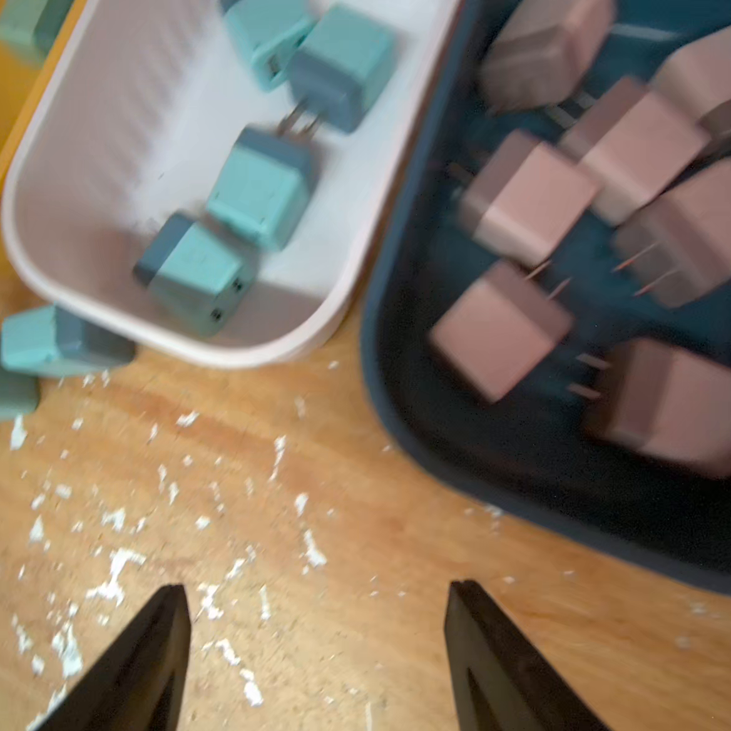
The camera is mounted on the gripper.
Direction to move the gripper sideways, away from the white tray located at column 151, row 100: right.
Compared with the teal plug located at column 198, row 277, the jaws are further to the right in the image.
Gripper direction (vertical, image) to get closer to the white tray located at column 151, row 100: up.
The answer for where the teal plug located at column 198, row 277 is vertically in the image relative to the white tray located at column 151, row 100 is down.
